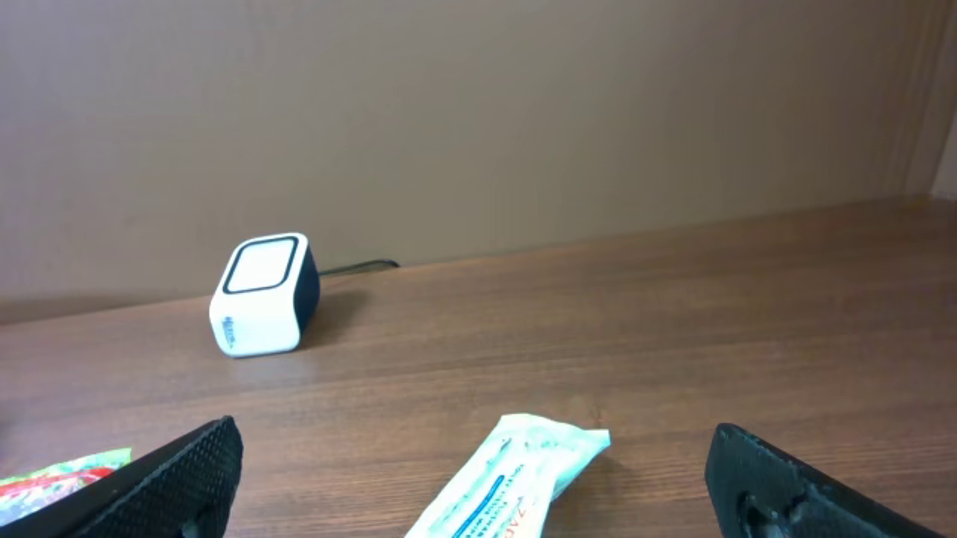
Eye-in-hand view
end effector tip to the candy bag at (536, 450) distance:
21 cm
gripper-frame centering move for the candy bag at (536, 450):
right: 4 cm; down: 15 cm
